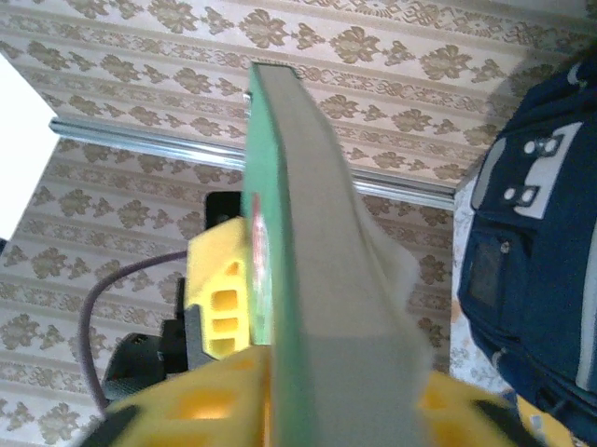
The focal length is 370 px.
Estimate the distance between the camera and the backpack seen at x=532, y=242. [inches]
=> 15.0
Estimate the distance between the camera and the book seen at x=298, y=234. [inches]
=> 2.9
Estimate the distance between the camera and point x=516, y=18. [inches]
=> 17.6
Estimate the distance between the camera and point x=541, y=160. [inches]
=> 15.9
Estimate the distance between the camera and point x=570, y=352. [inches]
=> 11.5
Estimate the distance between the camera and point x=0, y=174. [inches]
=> 32.0
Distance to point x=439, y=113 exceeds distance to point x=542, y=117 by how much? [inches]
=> 7.6
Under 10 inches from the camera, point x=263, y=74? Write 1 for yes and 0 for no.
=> 1
